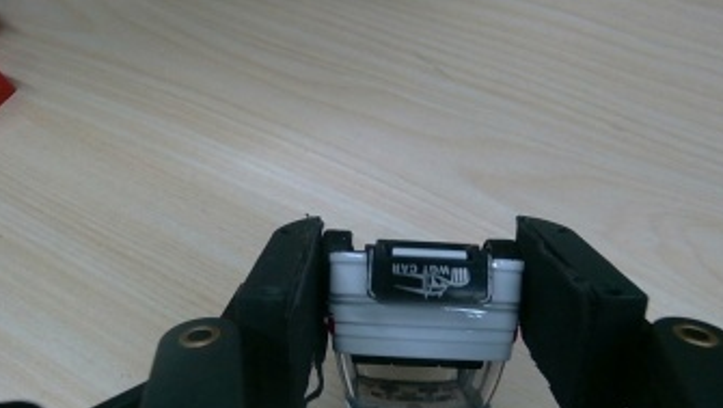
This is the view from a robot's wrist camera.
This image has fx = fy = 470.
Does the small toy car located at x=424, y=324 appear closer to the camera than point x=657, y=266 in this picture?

yep

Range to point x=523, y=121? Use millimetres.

Point x=523, y=121 sits about 212 millimetres away.

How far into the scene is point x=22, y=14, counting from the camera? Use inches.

It's about 9.7 inches away.

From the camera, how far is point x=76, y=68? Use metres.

Roughly 0.228 metres.

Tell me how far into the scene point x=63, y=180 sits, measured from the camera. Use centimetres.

Roughly 19.6 centimetres from the viewpoint.

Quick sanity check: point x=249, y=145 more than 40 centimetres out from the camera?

nope

